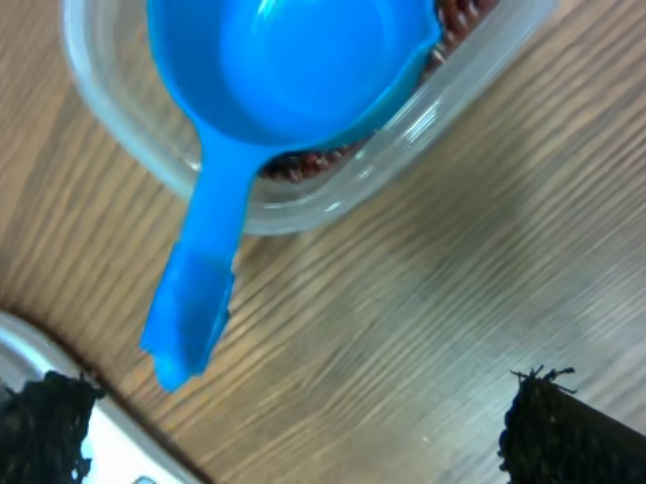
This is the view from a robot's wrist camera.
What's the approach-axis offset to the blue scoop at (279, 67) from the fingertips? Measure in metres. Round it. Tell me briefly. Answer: Approximately 0.11 m.
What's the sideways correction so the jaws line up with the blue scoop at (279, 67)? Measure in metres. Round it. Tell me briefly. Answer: 0.01 m to the left, roughly.
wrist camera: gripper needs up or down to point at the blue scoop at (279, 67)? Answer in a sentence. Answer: It's up.
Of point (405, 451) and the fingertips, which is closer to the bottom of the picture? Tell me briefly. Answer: Point (405, 451) is closer to the bottom edge than the fingertips.
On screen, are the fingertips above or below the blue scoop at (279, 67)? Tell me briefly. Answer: In the photo, the fingertips are below the blue scoop at (279, 67).
